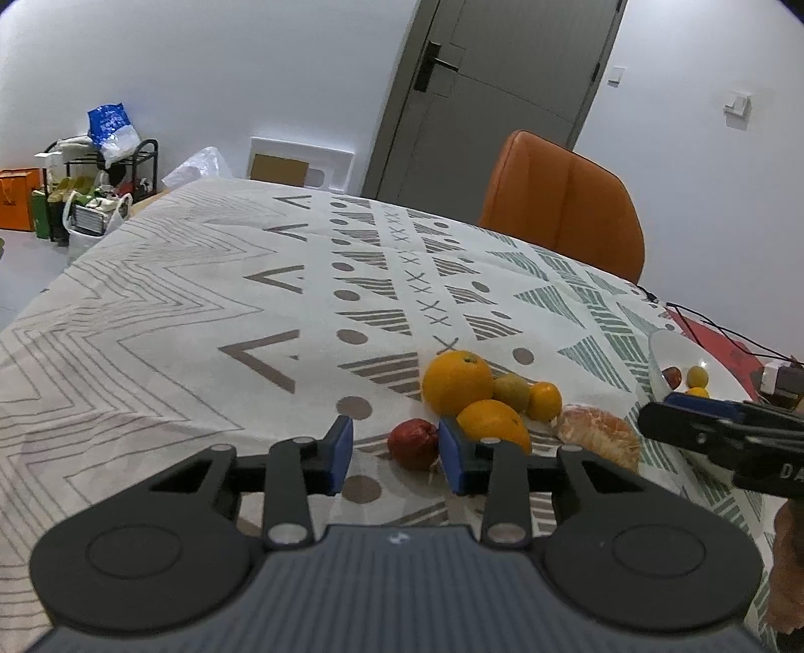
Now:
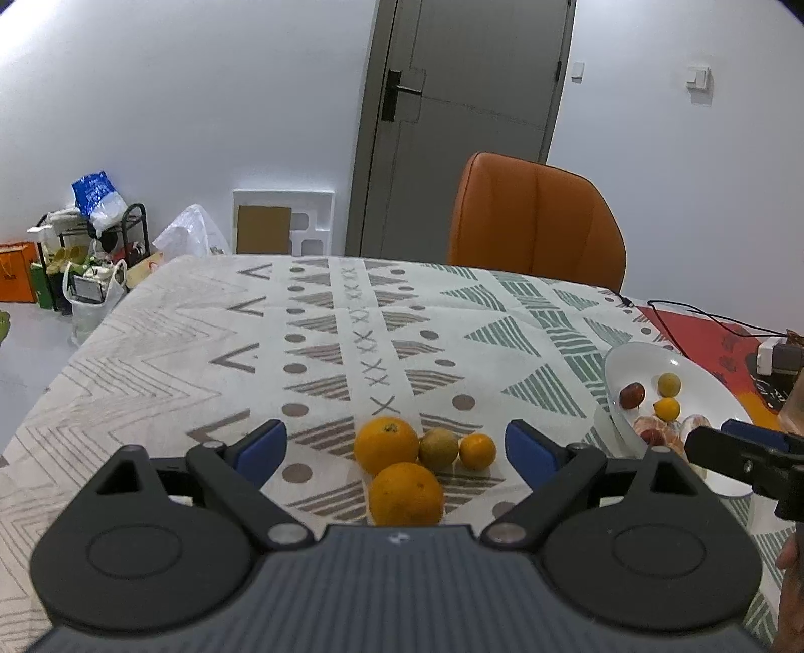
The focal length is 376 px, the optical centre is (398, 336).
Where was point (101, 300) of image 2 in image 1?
[101, 232]
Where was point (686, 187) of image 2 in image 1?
[708, 204]
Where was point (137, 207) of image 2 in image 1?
[150, 143]
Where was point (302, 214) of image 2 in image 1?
[318, 170]
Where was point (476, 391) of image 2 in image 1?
[534, 347]
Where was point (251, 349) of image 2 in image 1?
[295, 270]
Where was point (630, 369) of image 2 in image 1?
[670, 354]
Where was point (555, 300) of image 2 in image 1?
[589, 281]
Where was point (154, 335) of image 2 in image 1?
[180, 244]
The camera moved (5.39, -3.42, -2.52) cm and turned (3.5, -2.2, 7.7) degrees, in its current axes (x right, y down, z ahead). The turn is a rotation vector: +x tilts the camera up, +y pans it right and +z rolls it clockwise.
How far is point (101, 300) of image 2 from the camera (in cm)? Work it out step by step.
Match in image 1: (101, 232)
Lens distortion: too large to triangulate
Depth: about 118.2 cm
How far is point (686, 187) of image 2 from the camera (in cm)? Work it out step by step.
Match in image 1: (708, 204)
Lens distortion: too large to triangulate
Depth: about 81.8 cm
